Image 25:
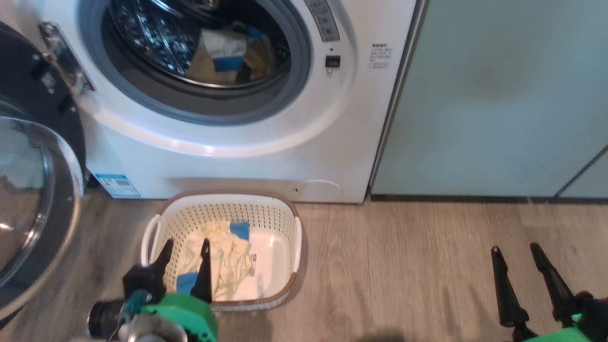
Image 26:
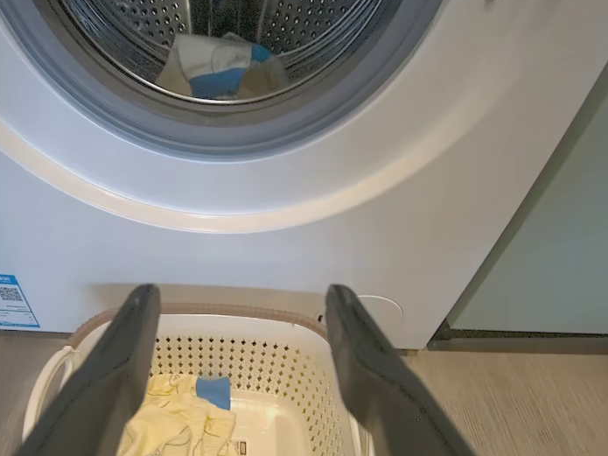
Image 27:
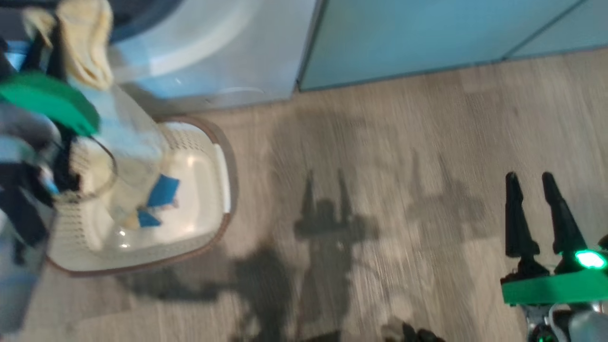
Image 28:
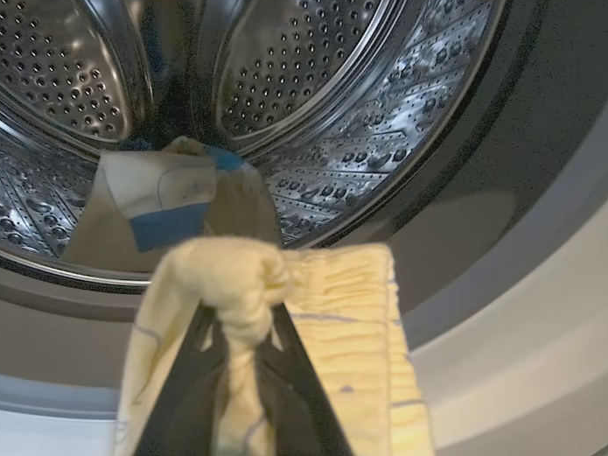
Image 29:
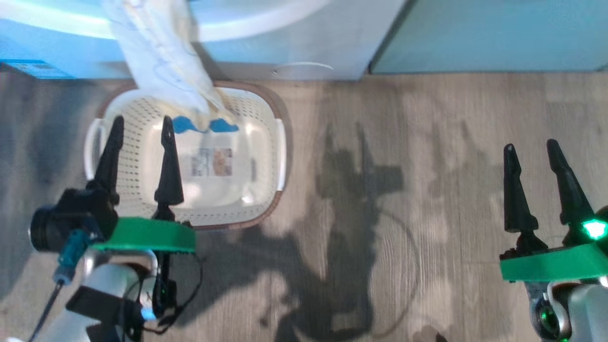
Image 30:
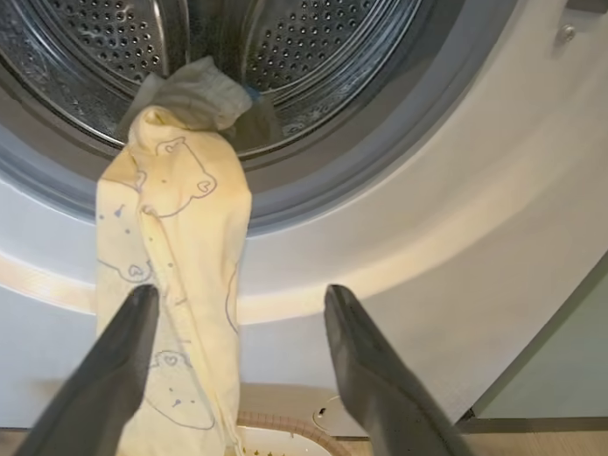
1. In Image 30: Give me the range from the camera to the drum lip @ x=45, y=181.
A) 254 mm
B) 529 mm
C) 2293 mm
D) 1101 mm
A) 254 mm
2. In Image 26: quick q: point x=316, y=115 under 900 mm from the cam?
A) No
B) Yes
B) Yes
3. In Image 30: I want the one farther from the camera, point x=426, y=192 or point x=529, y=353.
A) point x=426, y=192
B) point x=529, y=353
B) point x=529, y=353
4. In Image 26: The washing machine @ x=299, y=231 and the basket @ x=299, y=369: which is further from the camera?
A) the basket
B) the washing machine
A) the basket
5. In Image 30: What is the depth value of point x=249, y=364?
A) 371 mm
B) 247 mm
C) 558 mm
A) 371 mm
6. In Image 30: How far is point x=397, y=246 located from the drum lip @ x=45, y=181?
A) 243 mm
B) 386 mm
A) 243 mm
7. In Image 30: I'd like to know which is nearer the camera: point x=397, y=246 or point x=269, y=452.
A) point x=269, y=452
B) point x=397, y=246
B) point x=397, y=246
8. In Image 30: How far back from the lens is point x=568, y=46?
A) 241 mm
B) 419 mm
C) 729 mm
A) 241 mm
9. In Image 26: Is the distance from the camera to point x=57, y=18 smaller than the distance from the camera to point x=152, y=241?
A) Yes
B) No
A) Yes
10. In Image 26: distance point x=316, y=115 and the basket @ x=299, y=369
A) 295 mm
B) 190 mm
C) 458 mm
A) 295 mm
